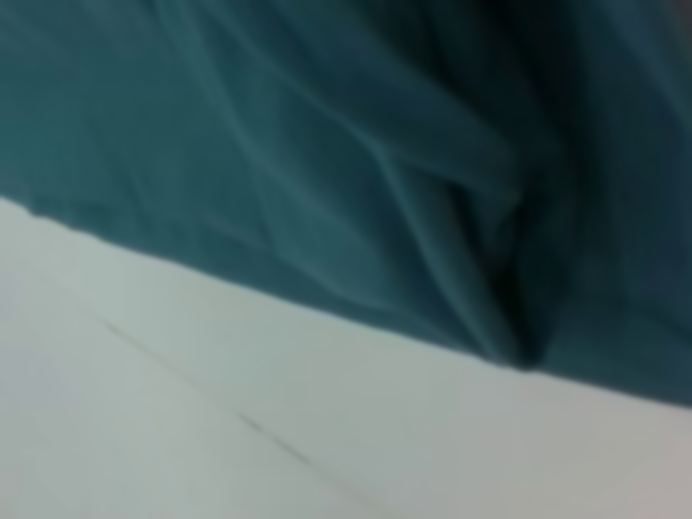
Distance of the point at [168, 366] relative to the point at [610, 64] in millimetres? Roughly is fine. 343 mm.
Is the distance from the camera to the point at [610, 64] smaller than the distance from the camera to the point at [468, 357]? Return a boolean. True
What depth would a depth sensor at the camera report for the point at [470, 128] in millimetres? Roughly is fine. 237 mm.
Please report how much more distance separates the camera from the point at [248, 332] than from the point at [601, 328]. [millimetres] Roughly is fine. 170 mm.
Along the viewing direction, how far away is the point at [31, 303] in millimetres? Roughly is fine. 652 mm.
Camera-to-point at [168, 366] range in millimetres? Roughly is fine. 529 mm.
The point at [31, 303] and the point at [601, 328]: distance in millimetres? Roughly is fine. 455 mm.
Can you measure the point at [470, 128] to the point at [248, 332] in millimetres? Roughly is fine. 220 mm.
